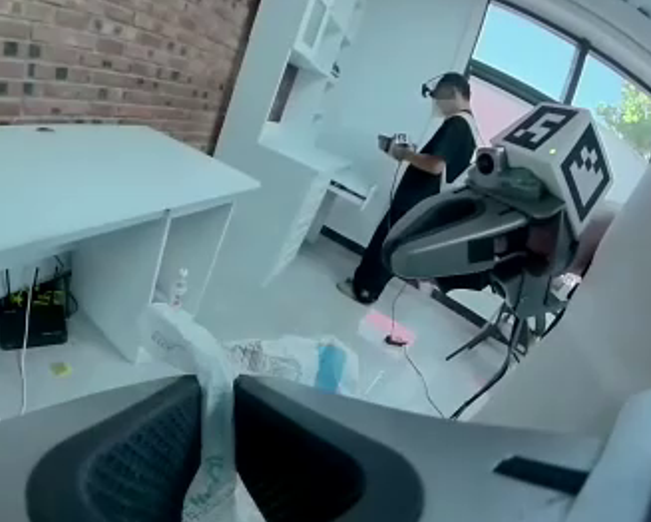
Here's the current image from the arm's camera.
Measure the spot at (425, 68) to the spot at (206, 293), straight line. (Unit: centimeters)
264.6 cm
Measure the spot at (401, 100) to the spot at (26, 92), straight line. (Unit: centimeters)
278.4 cm
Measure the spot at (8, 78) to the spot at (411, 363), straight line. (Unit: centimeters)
239.6 cm
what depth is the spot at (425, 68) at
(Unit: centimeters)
250.4 cm
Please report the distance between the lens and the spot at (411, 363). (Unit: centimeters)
195.4 cm
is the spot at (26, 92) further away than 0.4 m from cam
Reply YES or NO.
YES
